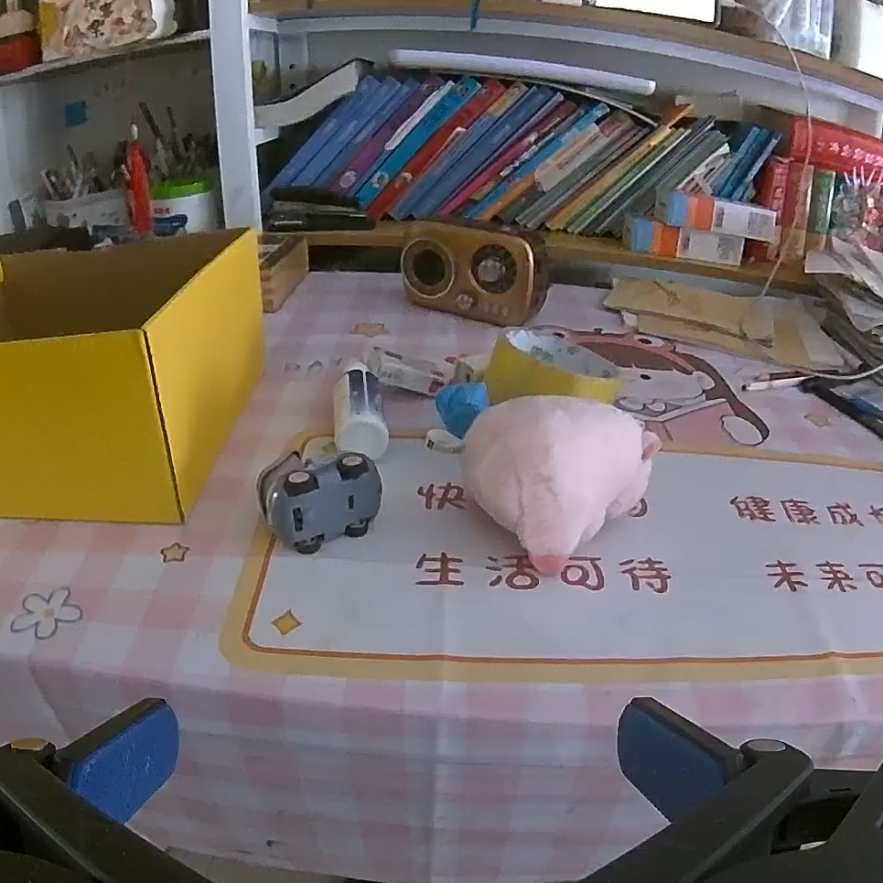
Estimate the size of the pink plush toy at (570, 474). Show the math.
Physical span ≈ 8.0 cm
Edge pixels: (505, 401), (610, 518)
Span in pixels = √((610 - 505)² + (518 - 401)²) = 157 px
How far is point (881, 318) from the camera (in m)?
0.520
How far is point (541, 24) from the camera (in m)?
0.613
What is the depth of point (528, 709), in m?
0.273
